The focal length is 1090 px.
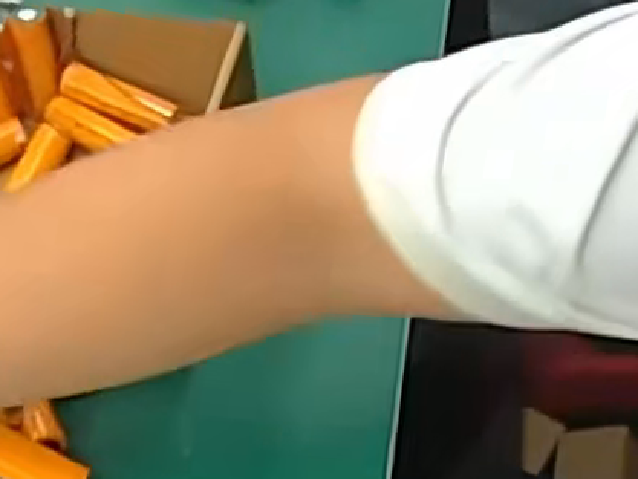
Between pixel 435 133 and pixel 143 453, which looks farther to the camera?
pixel 143 453

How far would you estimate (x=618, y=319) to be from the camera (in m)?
0.357

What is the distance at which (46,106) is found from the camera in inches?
26.29

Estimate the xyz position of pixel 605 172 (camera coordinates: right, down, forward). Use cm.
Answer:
(8.4, -2.0, 32.3)

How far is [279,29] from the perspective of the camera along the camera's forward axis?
0.787 meters

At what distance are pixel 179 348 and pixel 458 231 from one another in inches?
4.84

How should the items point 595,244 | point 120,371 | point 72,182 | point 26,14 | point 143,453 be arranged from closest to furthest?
point 595,244 < point 72,182 < point 120,371 < point 143,453 < point 26,14

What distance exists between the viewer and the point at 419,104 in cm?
36.9

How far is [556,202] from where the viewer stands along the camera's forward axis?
1.094 ft

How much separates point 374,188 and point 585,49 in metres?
0.080

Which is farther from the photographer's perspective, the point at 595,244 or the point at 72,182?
the point at 72,182

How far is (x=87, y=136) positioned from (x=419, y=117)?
33.3 cm

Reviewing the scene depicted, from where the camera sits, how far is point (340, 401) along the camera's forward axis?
20.63 inches

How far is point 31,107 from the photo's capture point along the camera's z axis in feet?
2.225

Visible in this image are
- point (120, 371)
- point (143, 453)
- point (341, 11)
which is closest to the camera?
point (120, 371)

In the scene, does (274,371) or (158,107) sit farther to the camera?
(158,107)

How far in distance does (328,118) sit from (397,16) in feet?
1.372

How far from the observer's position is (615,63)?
330mm

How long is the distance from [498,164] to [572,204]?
2.7cm

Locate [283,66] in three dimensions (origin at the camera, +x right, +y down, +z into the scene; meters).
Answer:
(-0.026, -0.126, 0.803)

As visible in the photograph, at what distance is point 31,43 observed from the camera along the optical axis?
65.3 centimetres

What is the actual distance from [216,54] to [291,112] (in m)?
0.249

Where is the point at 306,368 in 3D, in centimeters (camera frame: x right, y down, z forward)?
(-0.6, 6.1, 52.2)
